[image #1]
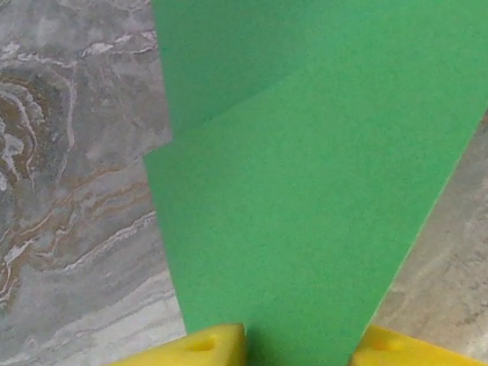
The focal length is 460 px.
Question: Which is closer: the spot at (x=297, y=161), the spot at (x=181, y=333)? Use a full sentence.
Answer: Depth-wise, of the spot at (x=297, y=161) and the spot at (x=181, y=333), the nearer is the spot at (x=297, y=161).

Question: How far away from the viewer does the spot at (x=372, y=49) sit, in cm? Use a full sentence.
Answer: The camera's distance to the spot at (x=372, y=49) comes out to 8.2 cm.

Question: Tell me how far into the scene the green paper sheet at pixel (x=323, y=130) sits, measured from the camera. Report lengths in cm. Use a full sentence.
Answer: The depth of the green paper sheet at pixel (x=323, y=130) is 8.7 cm.

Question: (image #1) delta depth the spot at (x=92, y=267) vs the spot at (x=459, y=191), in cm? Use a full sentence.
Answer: The extra depth of the spot at (x=92, y=267) over the spot at (x=459, y=191) is 3.3 cm.

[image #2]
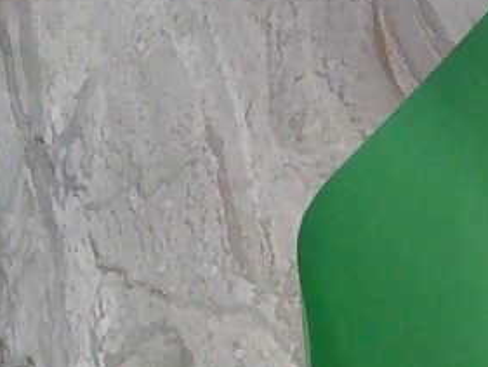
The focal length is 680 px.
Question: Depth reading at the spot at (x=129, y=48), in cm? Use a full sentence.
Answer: The picture puts the spot at (x=129, y=48) at a depth of 22.6 cm.

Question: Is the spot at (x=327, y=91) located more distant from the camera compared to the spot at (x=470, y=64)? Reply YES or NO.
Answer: YES.

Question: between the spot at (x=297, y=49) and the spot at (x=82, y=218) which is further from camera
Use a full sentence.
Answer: In terms of distance to the camera, between the spot at (x=297, y=49) and the spot at (x=82, y=218) the larger belongs to the spot at (x=82, y=218).

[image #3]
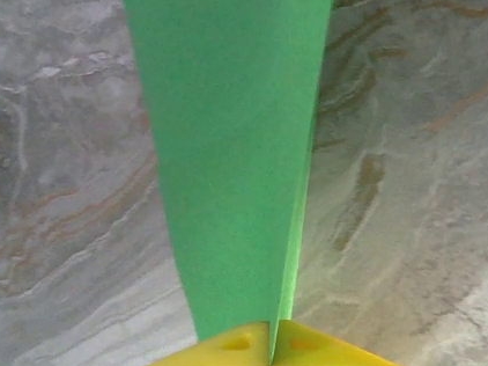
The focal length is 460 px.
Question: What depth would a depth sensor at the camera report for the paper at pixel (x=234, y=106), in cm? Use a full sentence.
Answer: Seen from the camera, the paper at pixel (x=234, y=106) lies at a depth of 11.5 cm.

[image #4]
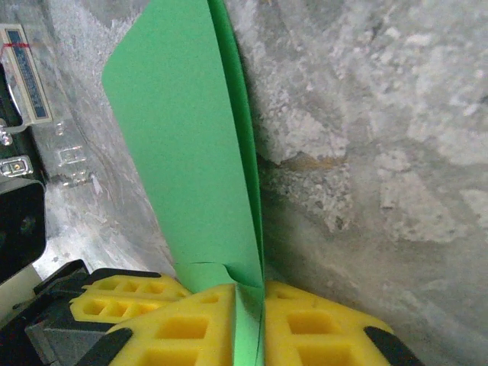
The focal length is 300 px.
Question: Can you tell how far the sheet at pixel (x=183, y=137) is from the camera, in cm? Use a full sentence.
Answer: The sheet at pixel (x=183, y=137) is at a depth of 11.1 cm.

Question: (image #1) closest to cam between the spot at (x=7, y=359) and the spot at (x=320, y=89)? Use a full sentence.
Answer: Checking the spot at (x=7, y=359) against the spot at (x=320, y=89), the one with less depth is the spot at (x=320, y=89).

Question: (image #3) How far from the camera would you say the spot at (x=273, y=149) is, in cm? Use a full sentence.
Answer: Along the camera's viewing axis, the spot at (x=273, y=149) is 11.1 cm out.

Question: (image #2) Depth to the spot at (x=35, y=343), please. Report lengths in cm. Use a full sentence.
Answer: Judging by eye, the spot at (x=35, y=343) is 23.8 cm from the camera.

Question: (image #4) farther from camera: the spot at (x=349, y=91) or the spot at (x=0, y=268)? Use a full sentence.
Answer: Between the spot at (x=349, y=91) and the spot at (x=0, y=268), the object deeper in the scene is the spot at (x=0, y=268).

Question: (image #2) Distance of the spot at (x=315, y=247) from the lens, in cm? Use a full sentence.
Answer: The z-distance from the camera to the spot at (x=315, y=247) is 15.3 cm.

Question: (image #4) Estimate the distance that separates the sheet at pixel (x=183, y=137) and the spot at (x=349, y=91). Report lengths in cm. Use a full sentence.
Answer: Going straight from the sheet at pixel (x=183, y=137) to the spot at (x=349, y=91) covers 6.6 cm.

